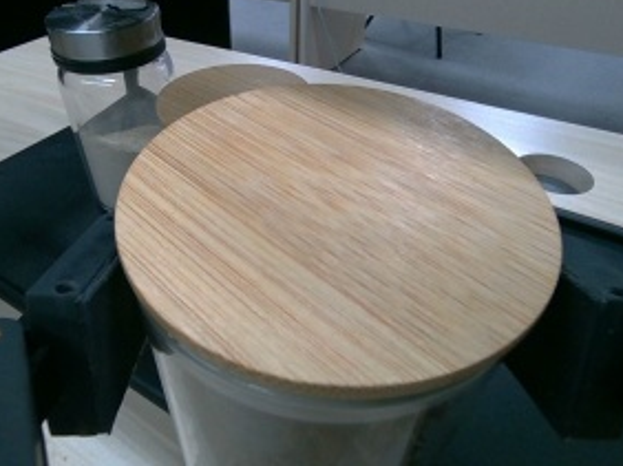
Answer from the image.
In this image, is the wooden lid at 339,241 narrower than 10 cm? Yes.
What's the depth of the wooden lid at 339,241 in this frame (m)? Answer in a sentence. The wooden lid at 339,241 appears at a camera distance of 0.060 m.
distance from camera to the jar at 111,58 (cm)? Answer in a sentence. Measured from the camera, the jar at 111,58 is 21.9 cm away.
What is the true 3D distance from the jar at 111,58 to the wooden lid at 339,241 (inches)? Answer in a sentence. The wooden lid at 339,241 lies at a distance from the jar at 111,58 of about 7.6 in.
